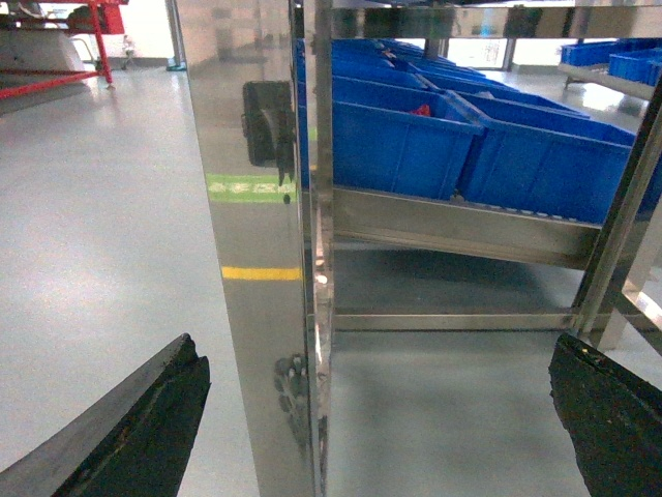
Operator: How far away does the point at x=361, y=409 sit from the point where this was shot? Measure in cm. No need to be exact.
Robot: 77
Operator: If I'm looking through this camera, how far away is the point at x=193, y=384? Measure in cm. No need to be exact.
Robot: 9
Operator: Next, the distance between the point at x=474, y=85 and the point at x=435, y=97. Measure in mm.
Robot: 485
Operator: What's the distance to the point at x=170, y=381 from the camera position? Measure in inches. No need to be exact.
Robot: 3
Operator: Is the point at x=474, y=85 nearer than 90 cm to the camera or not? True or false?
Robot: false
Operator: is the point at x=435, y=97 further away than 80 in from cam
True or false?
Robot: false
